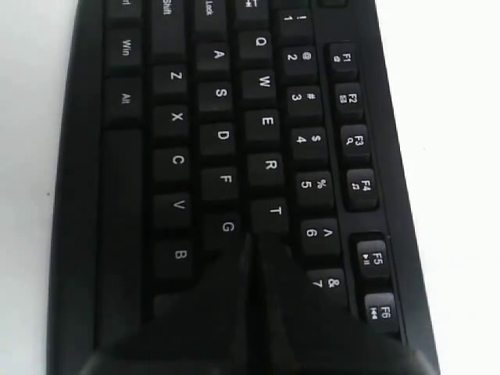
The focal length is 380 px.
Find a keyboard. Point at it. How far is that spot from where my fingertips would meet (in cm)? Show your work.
Where the fingertips would meet: pixel (254, 279), depth ≈ 12.0 cm
Keyboard: pixel (223, 120), depth ≈ 16.2 cm
Forward = object depth - fingertip depth = 16.2 - 12.0 = 4.2 cm
Right of the fingertips ≈ -1.3 cm
Down from the fingertips ≈ -5.5 cm
Total distance = √(forward² + right² + down²) = √(4.2² + (-1.3)² + (-5.5)²) = 7.0 cm
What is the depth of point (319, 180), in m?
0.15
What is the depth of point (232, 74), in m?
0.17
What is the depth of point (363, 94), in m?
0.17
